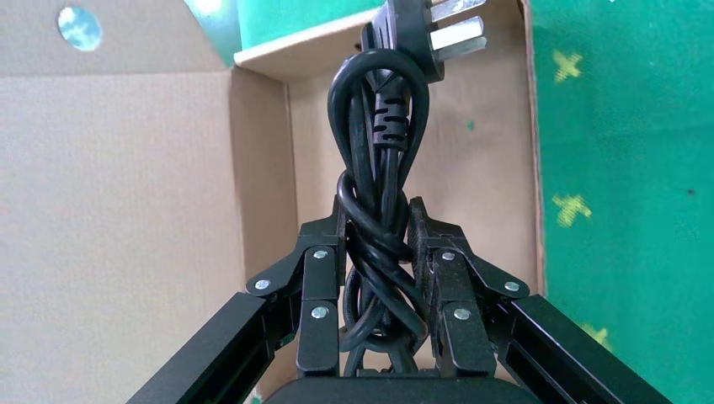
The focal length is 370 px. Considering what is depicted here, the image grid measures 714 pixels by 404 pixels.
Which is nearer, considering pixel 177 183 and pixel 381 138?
pixel 381 138

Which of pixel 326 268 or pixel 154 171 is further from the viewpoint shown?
pixel 154 171

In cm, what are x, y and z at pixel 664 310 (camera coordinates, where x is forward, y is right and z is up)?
(17.8, 15.1, -5.1)

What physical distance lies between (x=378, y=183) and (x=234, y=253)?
13.4cm

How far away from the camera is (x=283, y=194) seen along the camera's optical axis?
271 mm

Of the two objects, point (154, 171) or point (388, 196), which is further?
point (154, 171)

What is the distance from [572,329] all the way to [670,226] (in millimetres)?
128

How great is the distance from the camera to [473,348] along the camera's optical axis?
0.09 meters

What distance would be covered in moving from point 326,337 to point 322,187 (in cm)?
19.0

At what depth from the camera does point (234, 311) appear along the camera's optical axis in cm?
9.7

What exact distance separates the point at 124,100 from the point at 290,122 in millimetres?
109

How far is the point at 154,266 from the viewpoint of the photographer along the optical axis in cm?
23.3

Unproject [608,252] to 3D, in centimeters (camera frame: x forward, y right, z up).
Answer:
(18.8, 13.0, -2.4)

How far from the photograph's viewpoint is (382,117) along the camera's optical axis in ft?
0.44

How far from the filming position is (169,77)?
0.22 metres

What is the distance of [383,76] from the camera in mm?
135

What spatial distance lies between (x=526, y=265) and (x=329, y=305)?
0.15 m

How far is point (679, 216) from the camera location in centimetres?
17.2

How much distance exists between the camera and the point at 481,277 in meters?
0.11

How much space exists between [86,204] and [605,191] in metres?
0.29

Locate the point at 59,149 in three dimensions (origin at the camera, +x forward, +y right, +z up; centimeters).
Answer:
(21.5, -17.7, 3.4)
